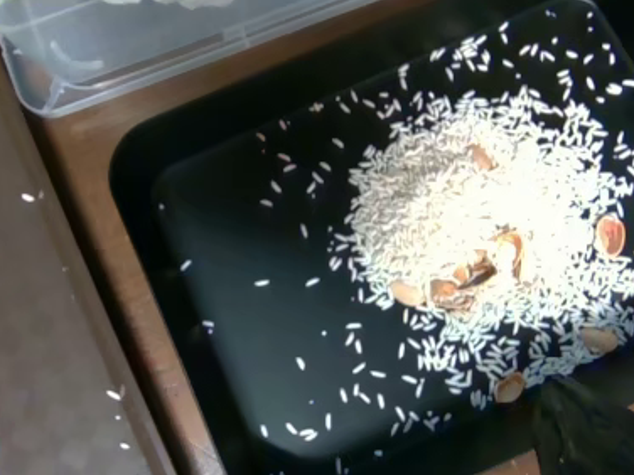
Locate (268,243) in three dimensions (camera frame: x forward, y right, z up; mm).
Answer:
(264, -24, -3)

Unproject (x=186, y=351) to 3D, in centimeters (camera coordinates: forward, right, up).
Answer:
(24.2, -5.9, -5.1)

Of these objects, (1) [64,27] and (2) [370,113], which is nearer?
(1) [64,27]

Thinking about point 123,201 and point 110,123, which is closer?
point 123,201

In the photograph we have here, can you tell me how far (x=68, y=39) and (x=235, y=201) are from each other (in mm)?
105

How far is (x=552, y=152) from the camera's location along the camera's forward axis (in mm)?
278

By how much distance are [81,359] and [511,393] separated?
20.0 cm

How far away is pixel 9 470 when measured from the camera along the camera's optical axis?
24.2 cm

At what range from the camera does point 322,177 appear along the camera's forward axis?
0.270 meters

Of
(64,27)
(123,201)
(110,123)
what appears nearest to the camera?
(64,27)

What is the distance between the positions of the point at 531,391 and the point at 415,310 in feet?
0.205

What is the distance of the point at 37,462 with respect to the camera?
9.57 inches

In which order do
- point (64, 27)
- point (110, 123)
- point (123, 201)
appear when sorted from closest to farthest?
point (64, 27), point (123, 201), point (110, 123)

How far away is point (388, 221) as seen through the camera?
0.878 feet

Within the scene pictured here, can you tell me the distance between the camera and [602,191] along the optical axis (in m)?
0.277

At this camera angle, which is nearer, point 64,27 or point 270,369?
point 64,27

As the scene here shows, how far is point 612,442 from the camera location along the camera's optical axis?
7.6cm

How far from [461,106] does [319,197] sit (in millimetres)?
84

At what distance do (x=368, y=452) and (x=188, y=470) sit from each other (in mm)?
83

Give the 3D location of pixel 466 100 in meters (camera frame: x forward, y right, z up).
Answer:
(0.280, 0.073, 0.068)

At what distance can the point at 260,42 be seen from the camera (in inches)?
11.06

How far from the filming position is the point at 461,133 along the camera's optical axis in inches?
10.89

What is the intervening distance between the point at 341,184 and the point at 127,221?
0.104 metres
